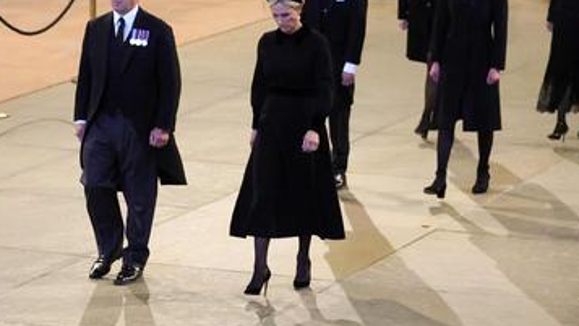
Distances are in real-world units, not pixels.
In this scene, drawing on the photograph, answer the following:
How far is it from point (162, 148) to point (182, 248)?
1040 mm

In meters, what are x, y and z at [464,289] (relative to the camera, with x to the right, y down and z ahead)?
(0.99, 0.71, 12.07)

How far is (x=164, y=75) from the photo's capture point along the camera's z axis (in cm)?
1187

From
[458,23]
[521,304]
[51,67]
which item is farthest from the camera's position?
[51,67]

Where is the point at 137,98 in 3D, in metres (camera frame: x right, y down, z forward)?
(-0.85, -0.36, 11.86)

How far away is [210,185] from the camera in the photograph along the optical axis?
47.3ft

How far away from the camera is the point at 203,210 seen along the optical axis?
1375 cm

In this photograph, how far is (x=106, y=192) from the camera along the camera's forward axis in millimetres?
11942

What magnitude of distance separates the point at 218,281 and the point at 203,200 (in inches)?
76.9

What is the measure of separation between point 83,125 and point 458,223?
2.85 m

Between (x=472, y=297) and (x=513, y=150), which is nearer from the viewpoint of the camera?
(x=472, y=297)

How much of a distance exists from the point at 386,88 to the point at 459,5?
3935 millimetres

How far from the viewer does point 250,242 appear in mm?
12945

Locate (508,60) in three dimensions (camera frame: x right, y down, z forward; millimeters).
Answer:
(1970, -920, 19164)

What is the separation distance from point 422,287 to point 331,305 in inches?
26.4

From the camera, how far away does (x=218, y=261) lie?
1255cm

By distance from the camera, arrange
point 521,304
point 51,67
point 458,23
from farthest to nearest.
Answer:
point 51,67
point 458,23
point 521,304

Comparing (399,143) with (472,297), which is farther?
(399,143)

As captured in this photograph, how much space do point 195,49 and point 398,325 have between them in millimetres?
8529

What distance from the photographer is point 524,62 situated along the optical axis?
1915cm

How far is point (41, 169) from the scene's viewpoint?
14771 millimetres

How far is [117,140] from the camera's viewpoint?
1187 cm
